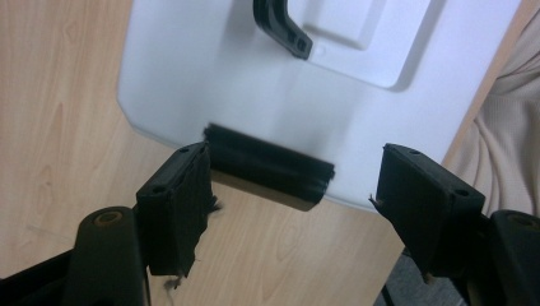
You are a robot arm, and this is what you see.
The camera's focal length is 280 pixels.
1. The black side latch at (267, 169): less than 6.5 centimetres from camera?
no
2. depth from camera for point (270, 210)
Don't use digits.
thirty-one centimetres
3. Work out whether point (64, 62) or point (495, 115) is the more distant one.
point (495, 115)
4. Say how far the black side latch at (267, 169) is from point (69, 46). Don't use digits.
twenty-seven centimetres
